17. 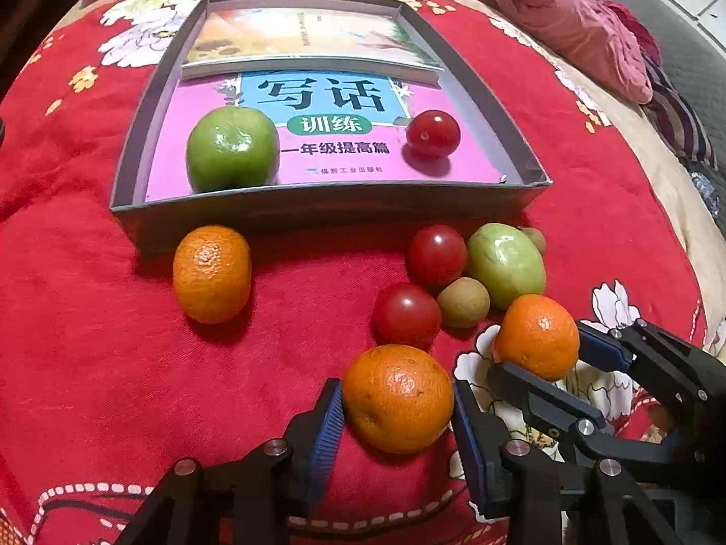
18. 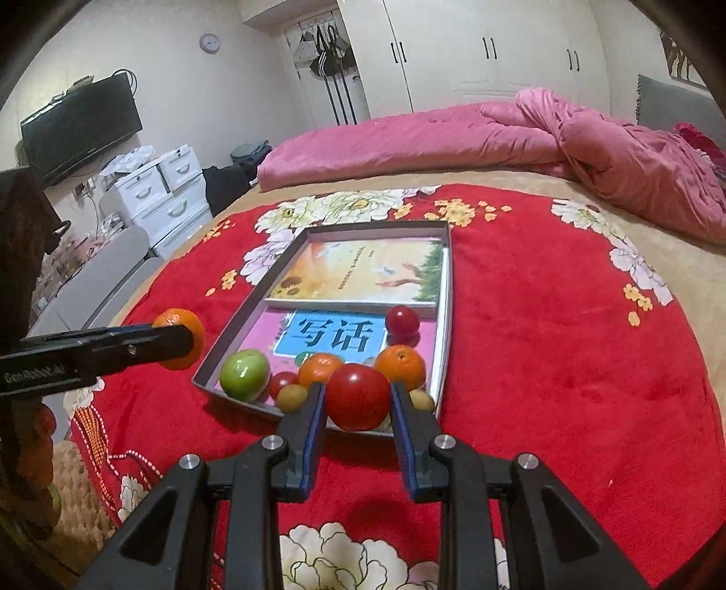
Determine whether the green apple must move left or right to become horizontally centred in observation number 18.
Right
